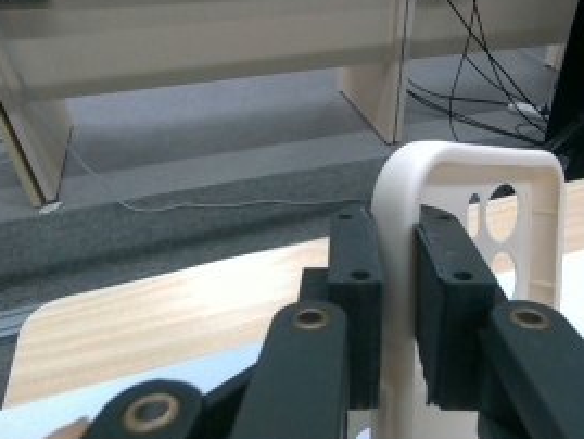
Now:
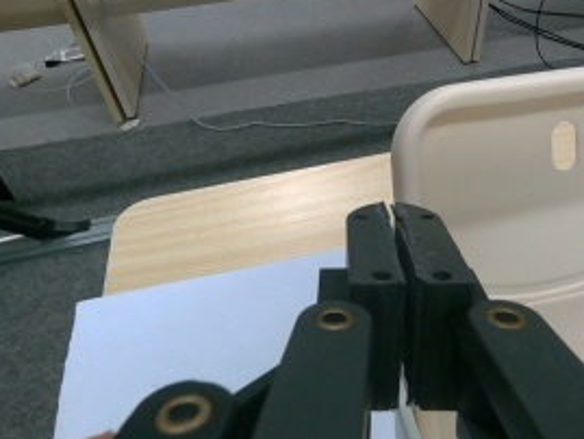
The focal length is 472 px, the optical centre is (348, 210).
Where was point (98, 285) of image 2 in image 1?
[1, 388]
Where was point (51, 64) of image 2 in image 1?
out of view
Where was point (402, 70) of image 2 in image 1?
[330, 151]
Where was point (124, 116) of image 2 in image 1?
[43, 199]
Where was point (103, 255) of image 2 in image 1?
[9, 352]
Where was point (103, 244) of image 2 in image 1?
[10, 339]
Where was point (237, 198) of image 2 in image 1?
[156, 294]
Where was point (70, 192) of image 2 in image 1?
out of view
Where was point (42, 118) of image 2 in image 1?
out of view
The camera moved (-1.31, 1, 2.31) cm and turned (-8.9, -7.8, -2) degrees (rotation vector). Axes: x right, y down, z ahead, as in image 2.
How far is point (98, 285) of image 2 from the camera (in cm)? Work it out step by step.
Same point in image 1: (1, 388)
Lens distortion: small
With the camera's turn undone = (1, 388) rotated by (8.9, 7.8, 2) degrees = (99, 288)
Parallax in y = 288 - 285 = 3 px, too small to triangulate
Depth ~ 109.1 cm
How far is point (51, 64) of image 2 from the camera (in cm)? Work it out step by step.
Same point in image 1: out of view, so can't triangulate
Depth ~ 180.5 cm
